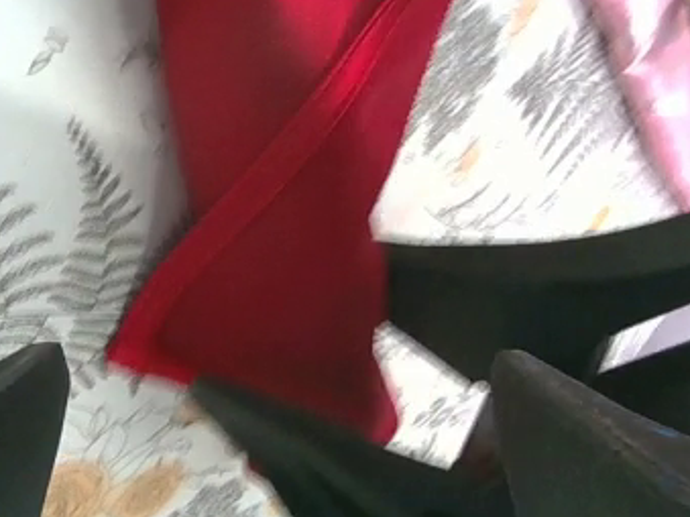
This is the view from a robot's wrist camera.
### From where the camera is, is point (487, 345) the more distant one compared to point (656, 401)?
Yes.

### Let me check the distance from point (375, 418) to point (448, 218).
About 4.1 inches.

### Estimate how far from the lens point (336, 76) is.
About 6.8 inches.

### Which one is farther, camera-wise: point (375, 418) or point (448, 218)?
Point (448, 218).

